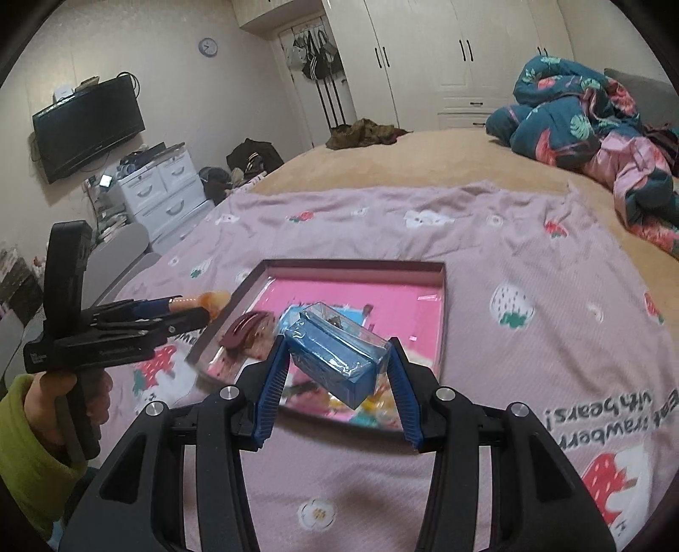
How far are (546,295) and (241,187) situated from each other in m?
1.886

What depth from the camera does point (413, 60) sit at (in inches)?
65.69

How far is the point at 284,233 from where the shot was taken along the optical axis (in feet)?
1.830

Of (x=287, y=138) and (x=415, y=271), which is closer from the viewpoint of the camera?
(x=415, y=271)

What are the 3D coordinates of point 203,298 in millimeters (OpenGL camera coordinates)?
(-118, -17, -207)

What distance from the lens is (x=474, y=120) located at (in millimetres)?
1847

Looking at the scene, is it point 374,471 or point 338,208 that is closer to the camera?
point 374,471

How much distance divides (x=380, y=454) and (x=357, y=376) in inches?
6.36

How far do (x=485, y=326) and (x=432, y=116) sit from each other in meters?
2.443

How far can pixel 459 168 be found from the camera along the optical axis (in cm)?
71.8

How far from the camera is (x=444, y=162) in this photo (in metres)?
0.795

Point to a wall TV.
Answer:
(89, 123)

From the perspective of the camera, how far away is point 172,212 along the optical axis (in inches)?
52.05

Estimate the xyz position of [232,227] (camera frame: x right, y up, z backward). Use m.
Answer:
(-0.287, 0.142, -0.666)

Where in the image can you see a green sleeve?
[30,433]

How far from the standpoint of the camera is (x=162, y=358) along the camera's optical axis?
1.155ft

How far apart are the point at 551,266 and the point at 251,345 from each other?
0.435 m

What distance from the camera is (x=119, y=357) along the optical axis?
0.394ft

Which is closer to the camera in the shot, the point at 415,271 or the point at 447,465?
the point at 447,465
